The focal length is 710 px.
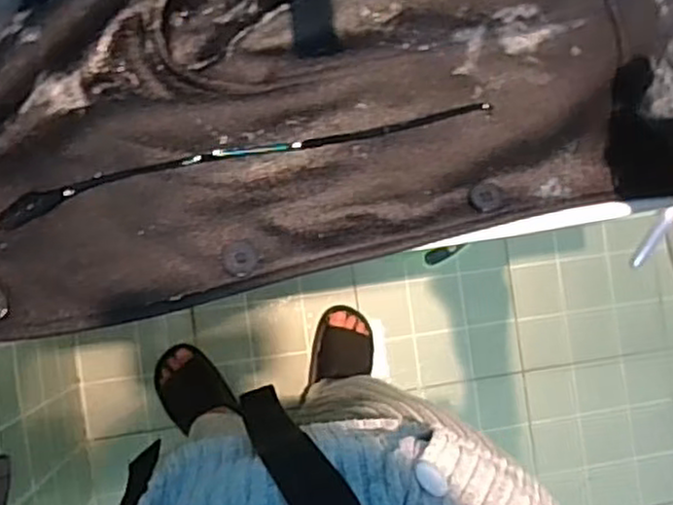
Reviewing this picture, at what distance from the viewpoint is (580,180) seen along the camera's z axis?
1.549 ft

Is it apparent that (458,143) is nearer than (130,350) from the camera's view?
Yes

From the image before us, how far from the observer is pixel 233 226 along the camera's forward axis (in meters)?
0.435

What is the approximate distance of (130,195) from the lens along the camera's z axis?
0.422 meters

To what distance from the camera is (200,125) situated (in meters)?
0.431

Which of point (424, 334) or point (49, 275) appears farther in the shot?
point (424, 334)

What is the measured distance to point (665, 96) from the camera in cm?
45.1

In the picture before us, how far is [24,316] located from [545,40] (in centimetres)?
34.1

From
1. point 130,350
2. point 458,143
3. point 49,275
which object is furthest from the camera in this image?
point 130,350

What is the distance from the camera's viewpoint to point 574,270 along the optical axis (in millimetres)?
1405

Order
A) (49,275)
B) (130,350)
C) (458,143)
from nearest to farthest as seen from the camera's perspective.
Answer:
(49,275) < (458,143) < (130,350)

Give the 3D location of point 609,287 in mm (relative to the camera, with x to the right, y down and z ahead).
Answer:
(554, 70, 1418)

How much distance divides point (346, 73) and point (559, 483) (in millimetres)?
1180

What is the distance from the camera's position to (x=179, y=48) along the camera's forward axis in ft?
1.504

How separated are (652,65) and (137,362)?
109.6cm

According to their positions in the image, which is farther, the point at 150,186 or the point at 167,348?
the point at 167,348

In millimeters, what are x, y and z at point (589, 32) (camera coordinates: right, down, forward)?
(154, -133, 426)

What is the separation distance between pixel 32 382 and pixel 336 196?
2.662 feet

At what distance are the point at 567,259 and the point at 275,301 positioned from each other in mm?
584

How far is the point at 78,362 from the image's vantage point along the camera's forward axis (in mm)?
1308

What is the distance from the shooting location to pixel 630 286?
55.77 inches

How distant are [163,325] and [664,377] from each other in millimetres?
995

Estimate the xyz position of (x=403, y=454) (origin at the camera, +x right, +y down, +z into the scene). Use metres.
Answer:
(0.038, 0.113, 0.396)
